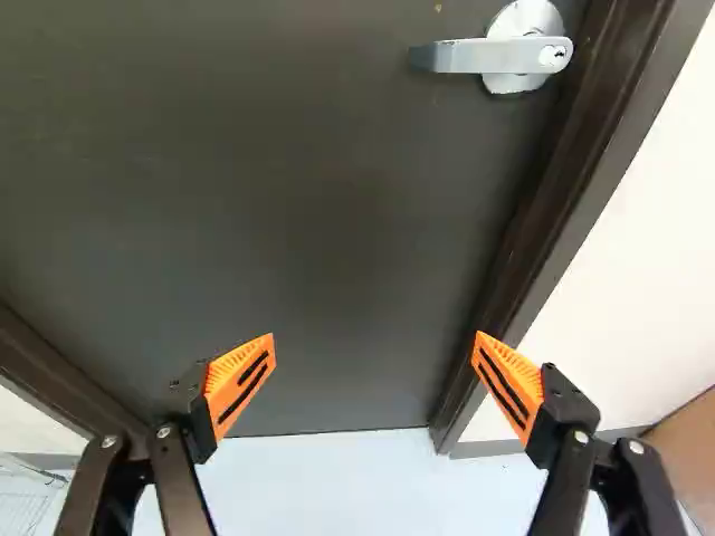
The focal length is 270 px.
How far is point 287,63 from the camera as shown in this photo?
27.4 cm

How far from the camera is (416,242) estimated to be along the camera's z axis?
42.0 cm

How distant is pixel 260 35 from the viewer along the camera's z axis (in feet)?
0.84

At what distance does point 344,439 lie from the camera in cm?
87.0

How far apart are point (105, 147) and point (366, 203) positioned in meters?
0.32

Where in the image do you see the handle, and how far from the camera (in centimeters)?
(503, 54), 22.9 centimeters

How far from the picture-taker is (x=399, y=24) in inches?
10.22

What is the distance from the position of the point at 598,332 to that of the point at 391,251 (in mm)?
401

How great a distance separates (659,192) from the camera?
1.005ft

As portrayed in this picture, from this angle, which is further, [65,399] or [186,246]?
[65,399]

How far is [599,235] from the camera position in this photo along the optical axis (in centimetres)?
34.4

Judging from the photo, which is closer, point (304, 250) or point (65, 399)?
point (304, 250)

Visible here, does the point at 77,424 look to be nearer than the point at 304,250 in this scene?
No

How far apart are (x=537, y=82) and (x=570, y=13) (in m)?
0.06

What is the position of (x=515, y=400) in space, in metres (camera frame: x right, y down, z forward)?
(0.073, 0.060, 0.131)

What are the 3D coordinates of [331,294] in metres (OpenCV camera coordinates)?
(-0.066, 0.025, 0.480)

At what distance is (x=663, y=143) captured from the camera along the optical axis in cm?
27.3

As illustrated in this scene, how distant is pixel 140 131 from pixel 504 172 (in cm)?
45.4
